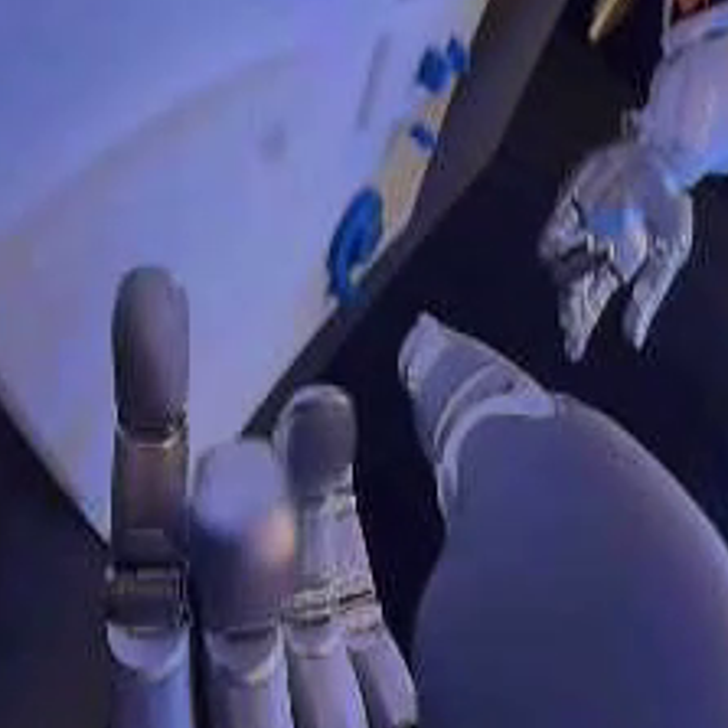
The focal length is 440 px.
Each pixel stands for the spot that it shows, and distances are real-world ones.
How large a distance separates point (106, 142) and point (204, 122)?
0.041 meters

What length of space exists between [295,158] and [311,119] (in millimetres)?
18

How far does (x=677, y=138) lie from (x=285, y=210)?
0.322 metres

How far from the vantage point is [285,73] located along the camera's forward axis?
0.580 ft

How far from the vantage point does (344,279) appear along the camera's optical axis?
35.2cm

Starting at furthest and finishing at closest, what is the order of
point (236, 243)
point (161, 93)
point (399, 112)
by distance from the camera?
point (399, 112) > point (236, 243) > point (161, 93)

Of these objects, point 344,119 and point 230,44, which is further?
point 344,119

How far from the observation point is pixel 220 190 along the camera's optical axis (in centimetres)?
18.0

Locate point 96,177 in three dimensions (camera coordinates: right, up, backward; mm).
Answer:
(-80, 48, -121)

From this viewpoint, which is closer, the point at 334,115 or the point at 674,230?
the point at 334,115

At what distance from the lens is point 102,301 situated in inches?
5.69

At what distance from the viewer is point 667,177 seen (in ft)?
1.089

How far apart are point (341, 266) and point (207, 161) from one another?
0.181m

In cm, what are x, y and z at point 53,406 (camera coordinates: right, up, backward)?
(-10.9, -0.6, -13.7)

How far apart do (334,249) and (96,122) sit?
0.737 ft

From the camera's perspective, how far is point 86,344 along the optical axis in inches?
5.64

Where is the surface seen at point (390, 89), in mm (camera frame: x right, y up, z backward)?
(12, 142, -271)

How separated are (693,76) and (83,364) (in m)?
0.443

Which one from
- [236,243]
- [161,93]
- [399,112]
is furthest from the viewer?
[399,112]

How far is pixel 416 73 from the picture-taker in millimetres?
287

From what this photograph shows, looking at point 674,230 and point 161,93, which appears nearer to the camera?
point 161,93

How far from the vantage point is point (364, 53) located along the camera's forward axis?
22.1 centimetres

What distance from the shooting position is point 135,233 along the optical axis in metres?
0.147
